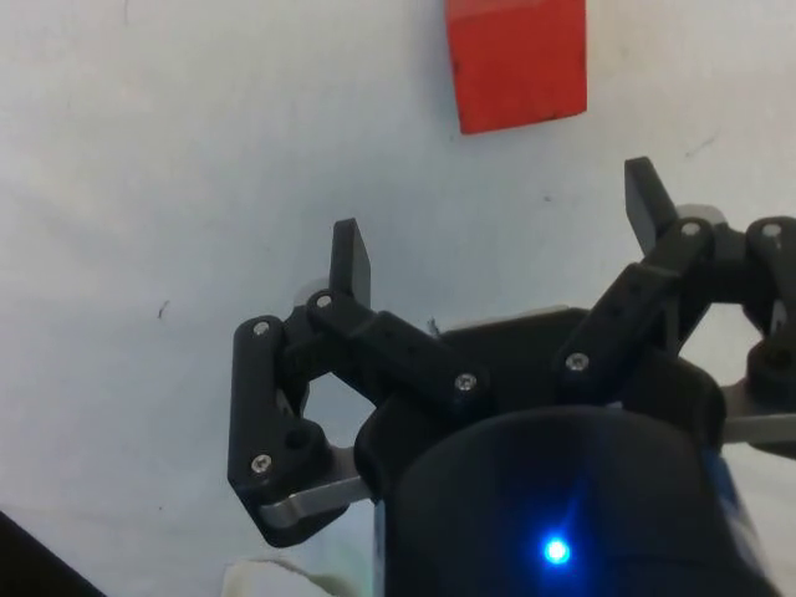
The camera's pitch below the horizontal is 48 deg.
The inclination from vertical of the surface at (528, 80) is 88 deg.
